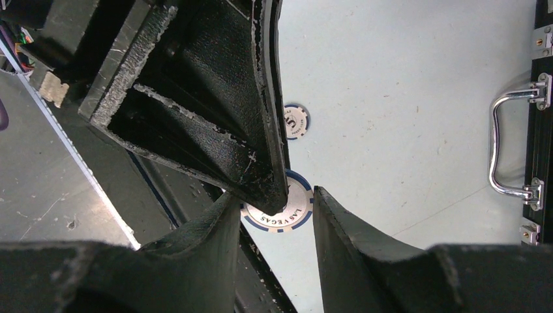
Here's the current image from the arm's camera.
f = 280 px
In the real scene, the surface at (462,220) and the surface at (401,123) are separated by 13.8cm, point to point.
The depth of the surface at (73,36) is 7.9cm.
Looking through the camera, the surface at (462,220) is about 32.8cm away.
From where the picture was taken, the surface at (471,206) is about 32.3cm away.
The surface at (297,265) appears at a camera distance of 35.7cm.
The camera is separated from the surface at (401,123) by 31.1cm.
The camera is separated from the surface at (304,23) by 29.9cm.
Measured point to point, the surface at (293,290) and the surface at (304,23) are 32.4cm apart.
